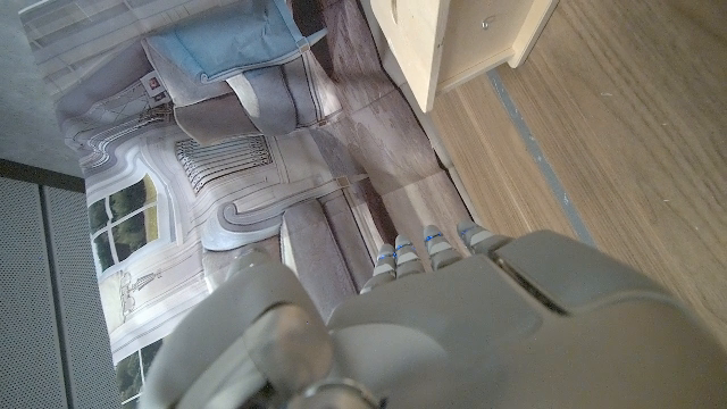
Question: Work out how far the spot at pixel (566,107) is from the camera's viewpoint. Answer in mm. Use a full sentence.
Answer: The distance between the lens and the spot at pixel (566,107) is 231 mm.

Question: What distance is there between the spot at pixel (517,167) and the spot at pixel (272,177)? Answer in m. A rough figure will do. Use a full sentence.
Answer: The spot at pixel (517,167) and the spot at pixel (272,177) sit about 0.44 m from each other.

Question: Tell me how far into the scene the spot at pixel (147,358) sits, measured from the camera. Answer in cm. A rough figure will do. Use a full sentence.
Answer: In this image, the depth of the spot at pixel (147,358) is roughly 50 cm.

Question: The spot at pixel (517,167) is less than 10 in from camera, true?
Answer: no

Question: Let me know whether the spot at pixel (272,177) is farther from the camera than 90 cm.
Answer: no

